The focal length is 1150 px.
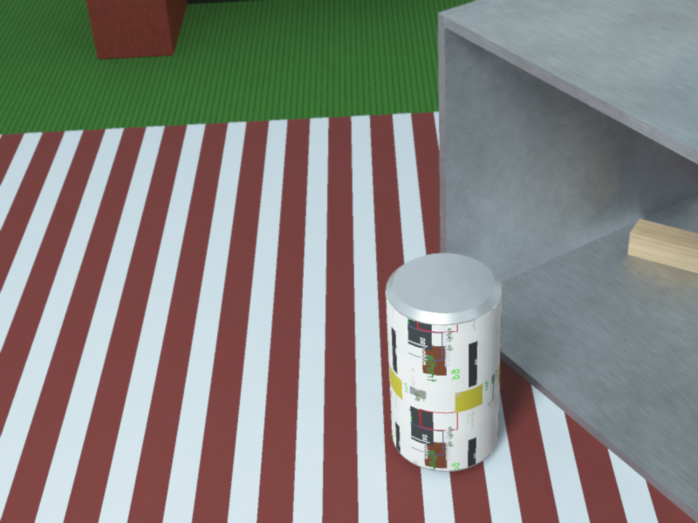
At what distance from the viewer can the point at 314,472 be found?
0.706 m

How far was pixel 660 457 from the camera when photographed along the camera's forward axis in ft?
2.270

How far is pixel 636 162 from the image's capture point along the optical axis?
0.863 m

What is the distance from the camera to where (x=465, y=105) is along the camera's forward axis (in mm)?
739

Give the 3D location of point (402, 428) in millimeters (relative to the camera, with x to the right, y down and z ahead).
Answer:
(32, 101, 693)

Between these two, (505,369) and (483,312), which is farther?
(505,369)

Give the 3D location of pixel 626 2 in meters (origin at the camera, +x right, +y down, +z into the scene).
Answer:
(0.168, -0.158, 0.699)

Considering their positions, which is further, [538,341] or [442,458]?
[538,341]

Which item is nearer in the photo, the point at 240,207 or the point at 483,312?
the point at 483,312

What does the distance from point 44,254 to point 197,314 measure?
15.9cm

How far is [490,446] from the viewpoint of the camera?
0.702 metres

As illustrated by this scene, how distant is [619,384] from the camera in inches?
29.37

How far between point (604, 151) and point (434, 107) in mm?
1788

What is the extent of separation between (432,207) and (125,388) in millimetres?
304

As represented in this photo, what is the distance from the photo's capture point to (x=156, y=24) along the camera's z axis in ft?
9.361

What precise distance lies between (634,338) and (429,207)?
228mm

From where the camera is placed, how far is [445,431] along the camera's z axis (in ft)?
2.218
